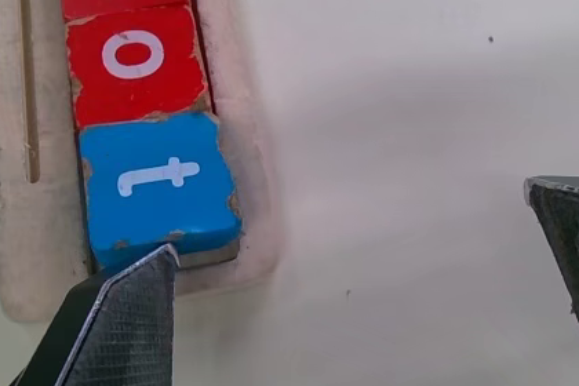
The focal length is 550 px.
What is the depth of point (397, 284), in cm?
12.5
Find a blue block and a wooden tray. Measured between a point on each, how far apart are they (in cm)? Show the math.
Blue block: pixel (159, 182), depth ≈ 11.6 cm
Wooden tray: pixel (39, 214), depth ≈ 11.3 cm
Offset in the image plane ≈ 2.5 cm
Depth offset = 11.6 - 11.3 = 0.3 cm
Straight-line distance = √(offset in the image plane² + depth offset²) = √(2.5² + 0.3²) = 2.5 cm
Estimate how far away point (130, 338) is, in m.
0.078
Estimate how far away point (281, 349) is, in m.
0.116
